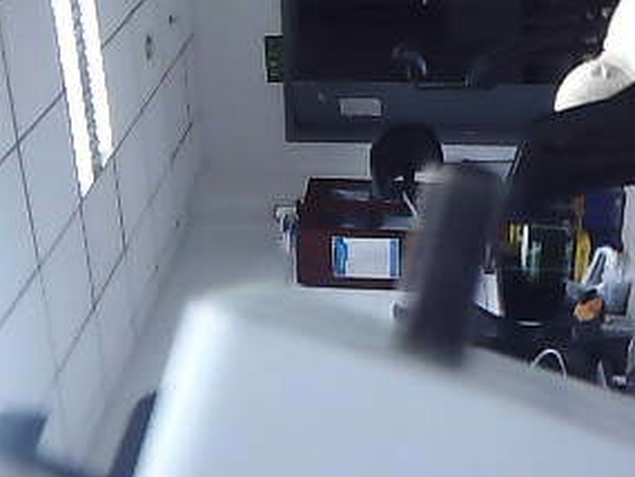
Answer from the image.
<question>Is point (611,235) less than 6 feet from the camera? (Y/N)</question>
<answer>N.</answer>
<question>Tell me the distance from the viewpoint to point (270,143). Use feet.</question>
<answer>I'd estimate 18.9 feet.</answer>
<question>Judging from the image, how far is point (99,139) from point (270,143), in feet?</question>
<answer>About 4.6 feet.</answer>
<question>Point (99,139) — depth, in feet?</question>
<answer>Estimated at 15.0 feet.</answer>
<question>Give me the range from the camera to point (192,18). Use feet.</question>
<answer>Depth: 18.5 feet.</answer>
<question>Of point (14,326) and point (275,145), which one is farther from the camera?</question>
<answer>Looks like point (275,145).</answer>
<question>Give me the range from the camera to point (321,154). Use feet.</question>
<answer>Its depth is about 18.8 feet.</answer>
